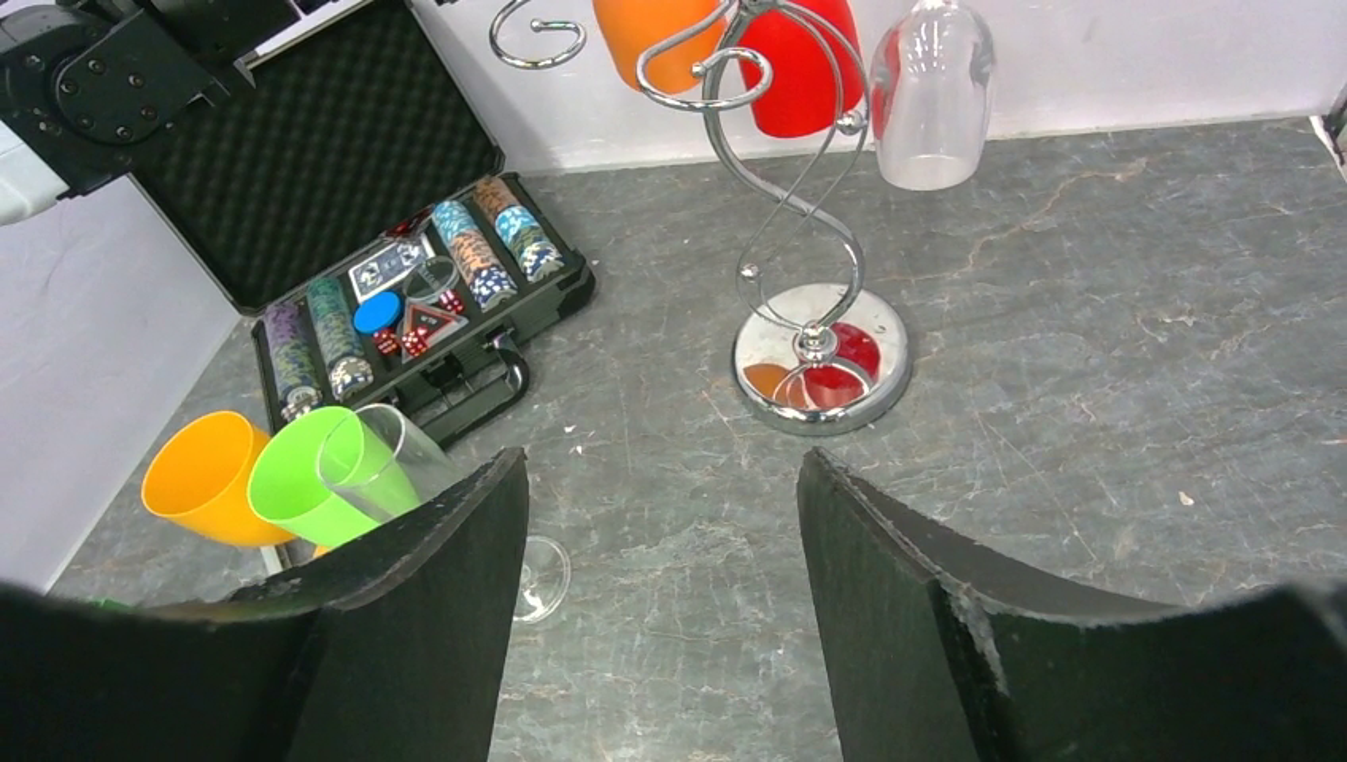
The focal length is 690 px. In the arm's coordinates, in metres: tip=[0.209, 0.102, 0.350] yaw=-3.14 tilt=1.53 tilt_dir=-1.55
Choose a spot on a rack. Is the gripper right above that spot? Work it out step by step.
Rack: at (793, 326)
Spot straight below the gripper: (824, 733)
Gap right in the picture ≈ 0.015 m (measured parallel to the ground, though from here the point appears left of the landing spot)
Gap up in the picture ≈ 0.283 m
Picture right, in the arm's axes = (cos(yaw), sin(yaw)) = (cos(-3.14), sin(-3.14)) = (-1.000, -0.002)
Picture up, in the arm's axes = (-sin(yaw), cos(yaw)) = (0.002, -1.000)
Move = gap right × picture right + gap up × picture up = 0.015 × (-1.000, -0.002) + 0.283 × (0.002, -1.000) = (-0.014, -0.283) m
Goal = tip + move = (0.209, 0.102) + (-0.014, -0.283) = (0.195, -0.181) m
Distance to move = √((-0.014)² + (-0.283)²) = 0.283 m
Lined up (within 0.02 m)? 0.283 ≥ 0.02, so no
